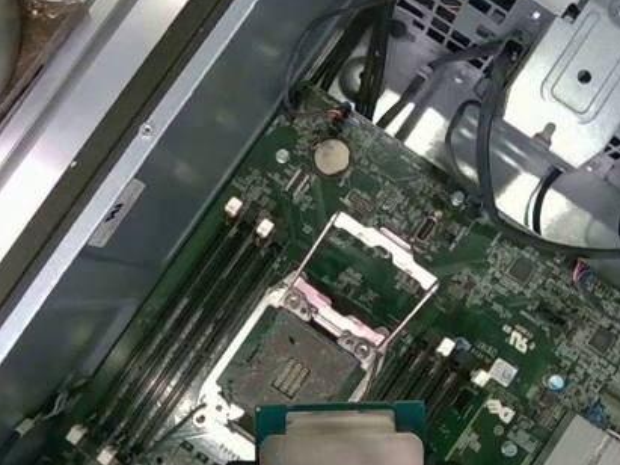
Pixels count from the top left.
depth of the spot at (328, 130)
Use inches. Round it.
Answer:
13
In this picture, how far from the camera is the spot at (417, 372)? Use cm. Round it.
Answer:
32
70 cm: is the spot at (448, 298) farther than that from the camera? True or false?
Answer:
False.
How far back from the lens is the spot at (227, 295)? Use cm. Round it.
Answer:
33
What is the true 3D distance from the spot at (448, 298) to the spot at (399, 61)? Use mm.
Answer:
145
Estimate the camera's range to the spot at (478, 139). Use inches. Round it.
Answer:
11
